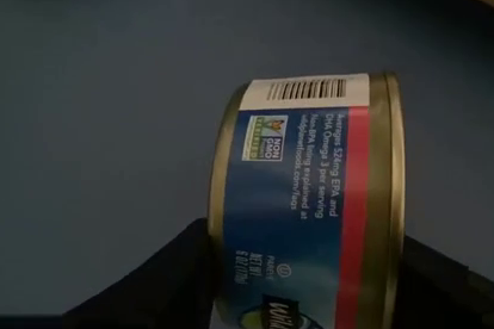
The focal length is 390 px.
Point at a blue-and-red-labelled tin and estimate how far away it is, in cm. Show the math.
Location: (307, 209)
Opposite edges: (209, 215), (402, 215)
Apparent size = 402 - 209 = 193 px
Actual size ≈ 4.2 cm
Depth = focal length × actual size / apparent size = 390 × 4.2 / 193 = 8.5 cm
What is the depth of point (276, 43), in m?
0.189
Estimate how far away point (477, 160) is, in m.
0.165
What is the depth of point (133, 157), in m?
0.182
